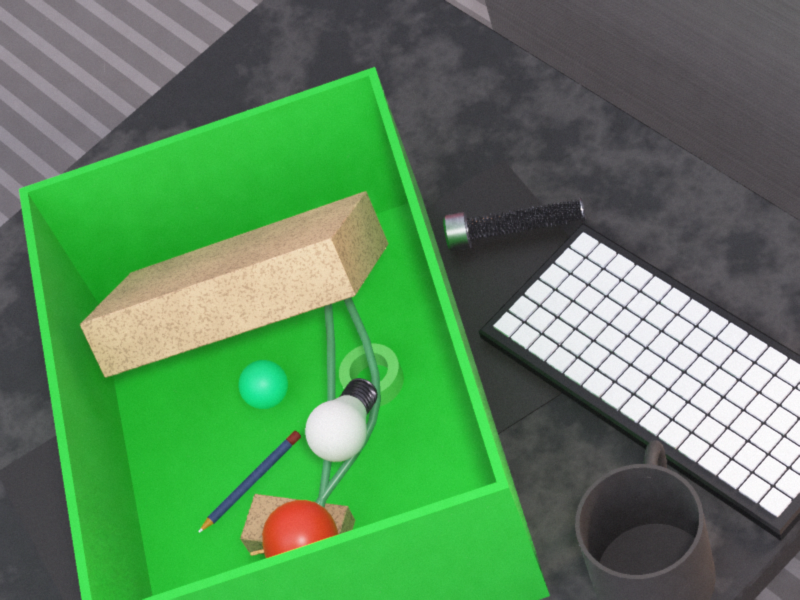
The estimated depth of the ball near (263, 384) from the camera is 1.5 m.
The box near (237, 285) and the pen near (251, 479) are 0.2 m apart.
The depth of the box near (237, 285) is 1.4 m.
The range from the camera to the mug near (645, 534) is 1.4 m.
